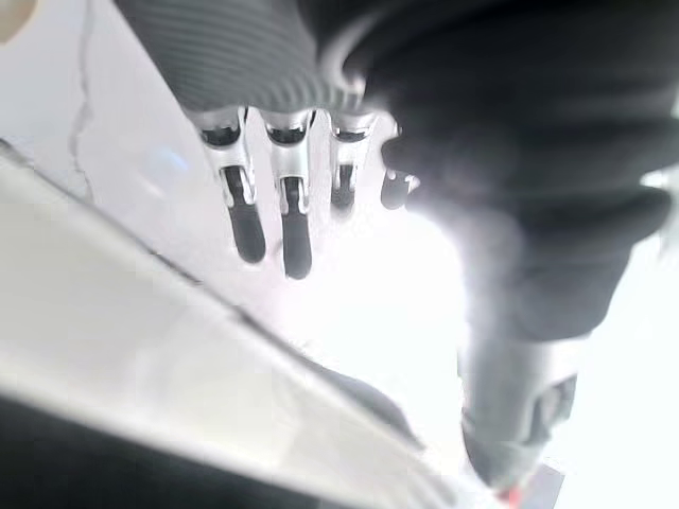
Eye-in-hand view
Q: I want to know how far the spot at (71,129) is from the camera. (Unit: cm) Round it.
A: That's 55 cm.
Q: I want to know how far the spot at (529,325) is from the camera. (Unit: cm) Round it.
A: That's 7 cm.
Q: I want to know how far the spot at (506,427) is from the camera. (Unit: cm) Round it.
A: That's 9 cm.
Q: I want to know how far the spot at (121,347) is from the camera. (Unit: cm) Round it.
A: That's 11 cm.
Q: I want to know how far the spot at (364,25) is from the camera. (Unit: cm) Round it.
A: That's 5 cm.
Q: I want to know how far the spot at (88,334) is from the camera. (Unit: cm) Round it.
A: That's 10 cm.
